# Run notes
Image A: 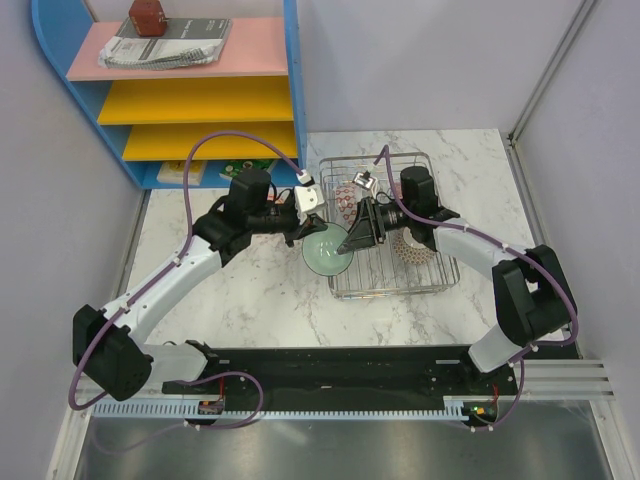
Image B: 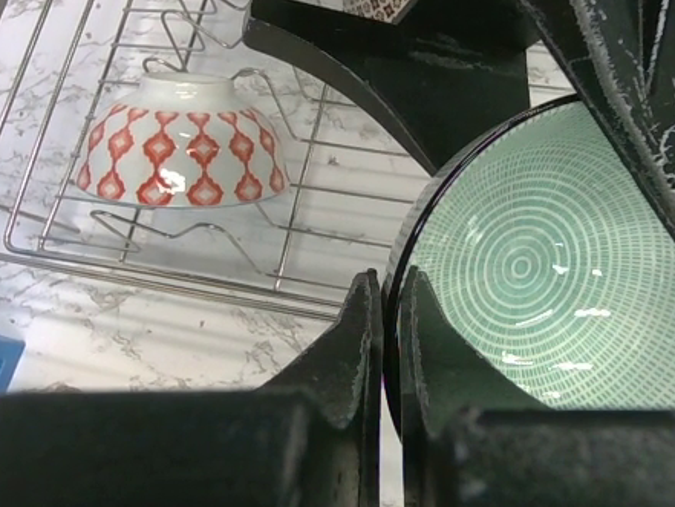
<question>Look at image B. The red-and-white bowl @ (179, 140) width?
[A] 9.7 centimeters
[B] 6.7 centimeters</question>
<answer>[A] 9.7 centimeters</answer>
